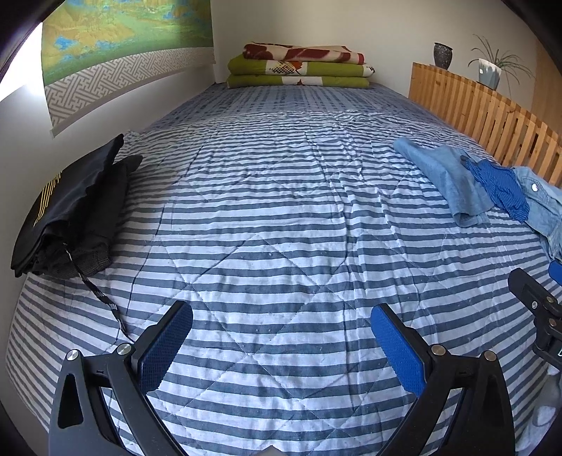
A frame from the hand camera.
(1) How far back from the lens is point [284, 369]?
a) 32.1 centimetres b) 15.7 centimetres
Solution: b
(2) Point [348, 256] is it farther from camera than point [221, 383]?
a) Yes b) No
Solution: a
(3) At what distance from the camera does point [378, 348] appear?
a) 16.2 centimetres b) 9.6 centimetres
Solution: a
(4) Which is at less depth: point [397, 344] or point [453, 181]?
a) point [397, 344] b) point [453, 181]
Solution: a
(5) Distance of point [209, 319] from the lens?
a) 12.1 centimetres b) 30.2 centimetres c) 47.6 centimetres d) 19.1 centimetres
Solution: d
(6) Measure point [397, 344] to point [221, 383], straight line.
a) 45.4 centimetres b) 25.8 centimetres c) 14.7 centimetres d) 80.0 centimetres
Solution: c
